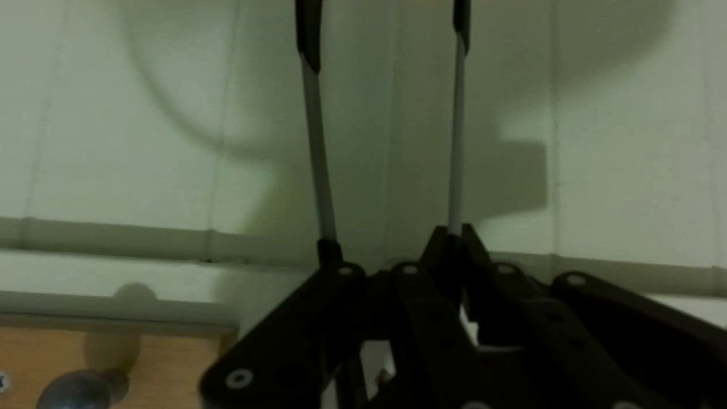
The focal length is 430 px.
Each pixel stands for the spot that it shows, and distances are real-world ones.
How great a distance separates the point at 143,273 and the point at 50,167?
0.08 m

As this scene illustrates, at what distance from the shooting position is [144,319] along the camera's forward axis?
0.17 metres

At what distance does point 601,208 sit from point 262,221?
17.0 centimetres

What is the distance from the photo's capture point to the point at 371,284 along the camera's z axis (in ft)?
0.39

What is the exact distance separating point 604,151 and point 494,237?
0.246 ft

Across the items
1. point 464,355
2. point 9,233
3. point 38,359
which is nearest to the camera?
point 464,355

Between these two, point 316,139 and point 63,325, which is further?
point 316,139

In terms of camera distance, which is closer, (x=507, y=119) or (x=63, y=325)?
(x=63, y=325)

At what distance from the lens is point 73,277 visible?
0.17 meters

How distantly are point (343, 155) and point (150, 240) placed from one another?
0.10m

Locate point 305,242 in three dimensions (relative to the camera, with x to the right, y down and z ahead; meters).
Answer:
(-0.028, 0.018, 0.204)

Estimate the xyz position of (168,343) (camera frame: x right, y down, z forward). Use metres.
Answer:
(-0.072, 0.051, 0.158)

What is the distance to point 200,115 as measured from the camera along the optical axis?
0.696 ft

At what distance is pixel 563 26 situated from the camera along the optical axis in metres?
0.23

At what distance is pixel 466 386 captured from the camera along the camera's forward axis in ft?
0.24

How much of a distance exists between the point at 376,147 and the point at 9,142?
175 millimetres

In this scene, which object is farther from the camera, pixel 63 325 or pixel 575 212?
pixel 575 212

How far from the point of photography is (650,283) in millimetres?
210

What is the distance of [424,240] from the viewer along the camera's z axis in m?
0.21

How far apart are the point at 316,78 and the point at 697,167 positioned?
201 millimetres

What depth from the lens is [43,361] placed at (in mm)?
155

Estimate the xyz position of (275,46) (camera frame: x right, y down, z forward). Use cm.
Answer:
(-4.5, -8.1, 22.0)

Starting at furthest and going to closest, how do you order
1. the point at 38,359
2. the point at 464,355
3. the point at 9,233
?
the point at 9,233 > the point at 38,359 > the point at 464,355
